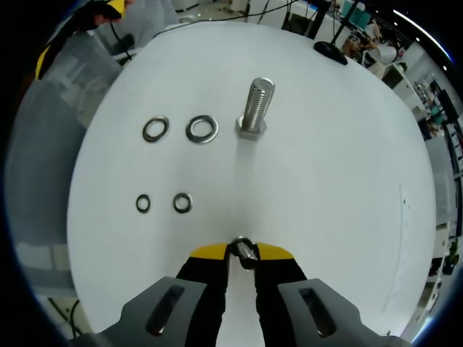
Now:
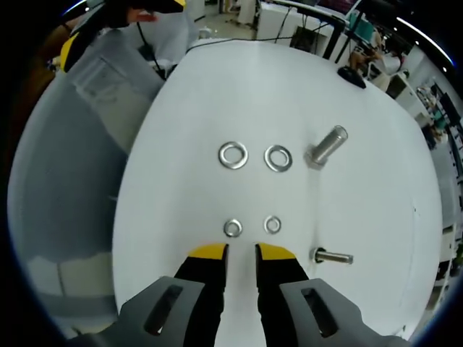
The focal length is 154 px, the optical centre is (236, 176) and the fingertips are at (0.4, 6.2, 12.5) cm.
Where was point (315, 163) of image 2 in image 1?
[250, 131]
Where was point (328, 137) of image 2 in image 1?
[250, 93]
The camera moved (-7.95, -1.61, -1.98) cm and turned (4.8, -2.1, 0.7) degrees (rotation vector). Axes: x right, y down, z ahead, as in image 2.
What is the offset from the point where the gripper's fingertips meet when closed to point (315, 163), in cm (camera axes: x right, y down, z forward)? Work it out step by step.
Match in image 1: (250, 131)
Lens distortion: too large to triangulate
Depth by eye ~ 17.3 cm
Right of the camera ~ 9.9 cm
Down from the camera ~ -1.7 cm
From the fingertips = (right, down, depth) - fingertips = (9.9, -1.7, 17.3) - (0.4, 6.2, 12.5) = (9.5, -7.9, 4.8) cm
Between the fingers? no
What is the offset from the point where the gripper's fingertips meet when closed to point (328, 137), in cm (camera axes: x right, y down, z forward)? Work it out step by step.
Match in image 1: (250, 93)
Lens distortion: too large to triangulate
Depth by eye ~ 13.7 cm
Right of the camera ~ 9.7 cm
Down from the camera ~ -4.1 cm
From the fingertips = (right, down, depth) - fingertips = (9.7, -4.1, 13.7) - (0.4, 6.2, 12.5) = (9.3, -10.3, 1.2) cm
Between the fingers? no
